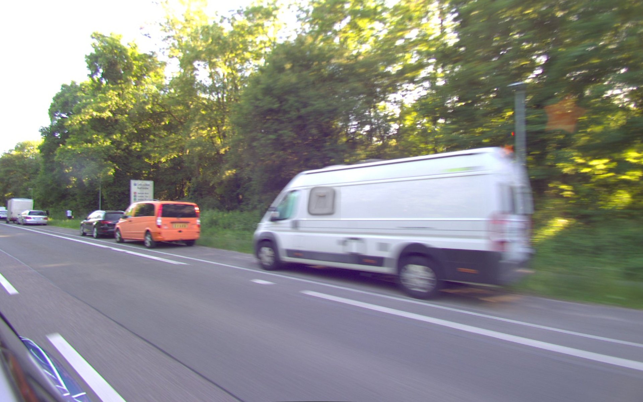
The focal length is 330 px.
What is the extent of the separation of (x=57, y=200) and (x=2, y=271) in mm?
56848

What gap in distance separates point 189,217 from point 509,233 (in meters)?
11.8

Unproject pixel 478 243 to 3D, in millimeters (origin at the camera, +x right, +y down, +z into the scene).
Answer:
(2464, 639, 5089)

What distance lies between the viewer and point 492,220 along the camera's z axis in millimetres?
5006

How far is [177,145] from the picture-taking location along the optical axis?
35392mm

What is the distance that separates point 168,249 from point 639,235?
1515 cm

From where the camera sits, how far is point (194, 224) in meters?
13.7

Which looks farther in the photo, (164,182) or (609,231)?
(164,182)

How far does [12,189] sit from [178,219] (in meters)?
89.9

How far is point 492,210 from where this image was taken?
5.01 meters

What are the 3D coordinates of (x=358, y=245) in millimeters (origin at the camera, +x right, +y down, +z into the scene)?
(810, 859, 6522)

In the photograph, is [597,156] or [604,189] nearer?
[604,189]

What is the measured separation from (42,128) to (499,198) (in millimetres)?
52663

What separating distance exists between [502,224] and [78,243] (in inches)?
674

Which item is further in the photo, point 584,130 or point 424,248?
point 584,130

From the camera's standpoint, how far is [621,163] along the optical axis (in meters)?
9.96

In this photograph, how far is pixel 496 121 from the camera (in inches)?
516

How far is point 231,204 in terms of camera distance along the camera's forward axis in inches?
1342

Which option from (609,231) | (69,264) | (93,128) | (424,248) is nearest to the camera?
(424,248)

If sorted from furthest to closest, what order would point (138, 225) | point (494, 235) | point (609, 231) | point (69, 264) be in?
point (138, 225) → point (609, 231) → point (69, 264) → point (494, 235)

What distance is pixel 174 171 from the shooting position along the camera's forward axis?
4011cm

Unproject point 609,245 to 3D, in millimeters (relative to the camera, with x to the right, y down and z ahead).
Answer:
(7620, 1157, 8701)

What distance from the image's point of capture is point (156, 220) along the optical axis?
41.8ft
